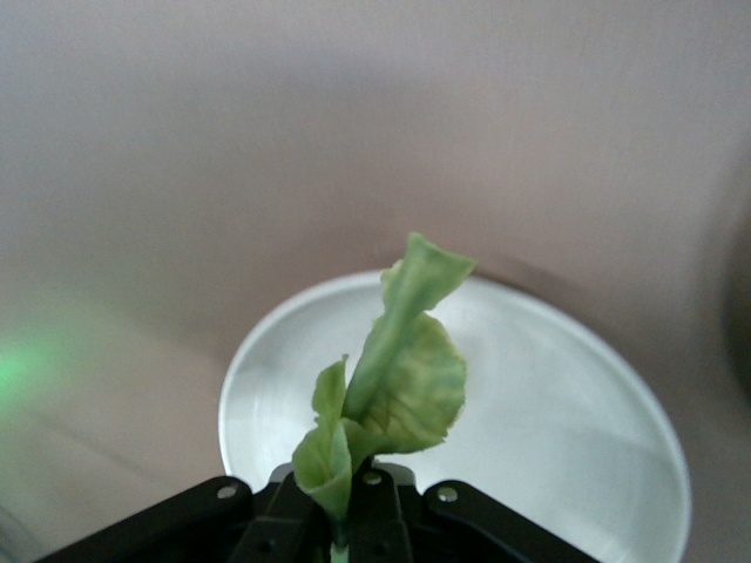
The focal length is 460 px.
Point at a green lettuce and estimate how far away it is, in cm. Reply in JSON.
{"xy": [403, 399], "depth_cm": 13.1}
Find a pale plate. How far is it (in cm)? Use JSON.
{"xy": [561, 434], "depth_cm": 18.2}
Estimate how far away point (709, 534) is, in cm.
18.7
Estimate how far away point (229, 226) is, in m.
0.199
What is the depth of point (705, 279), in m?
0.153
